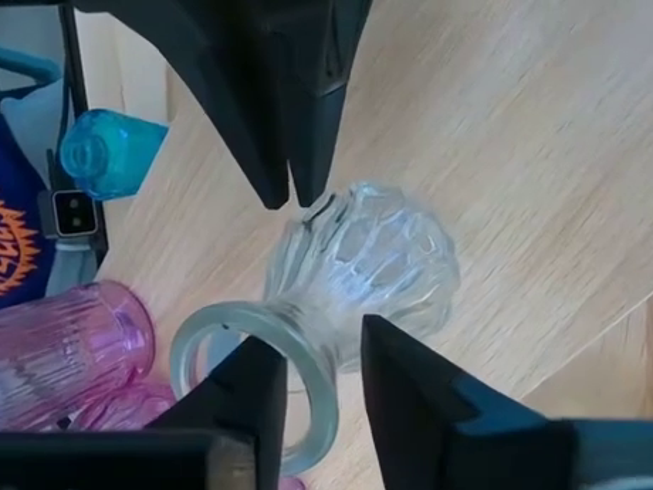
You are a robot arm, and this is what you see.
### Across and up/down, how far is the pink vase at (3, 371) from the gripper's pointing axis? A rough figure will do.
Left: 0.13 meters, then down: 0.06 meters.

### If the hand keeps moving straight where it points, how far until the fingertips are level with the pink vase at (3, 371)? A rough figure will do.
Approximately 0.07 meters.

